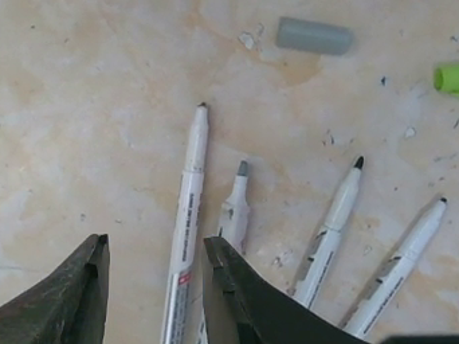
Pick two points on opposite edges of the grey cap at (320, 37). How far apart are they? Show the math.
True size ≈ 3.2 cm
Endpoints: (278, 31), (351, 43)
Apparent size = √((351 - 278)² + (43 - 31)²) = 74 px
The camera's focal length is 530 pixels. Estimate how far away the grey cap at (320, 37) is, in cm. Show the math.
Depth = focal length · true size / apparent size = 530 · 3.2 / 74 = 22.9 cm
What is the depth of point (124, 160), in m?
0.244
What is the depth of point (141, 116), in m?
0.242
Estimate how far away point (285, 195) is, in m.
0.241
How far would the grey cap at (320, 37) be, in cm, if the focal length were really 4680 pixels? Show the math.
Depth = focal length · true size / apparent size = 4680 · 3.2 / 74 = 202.4 cm
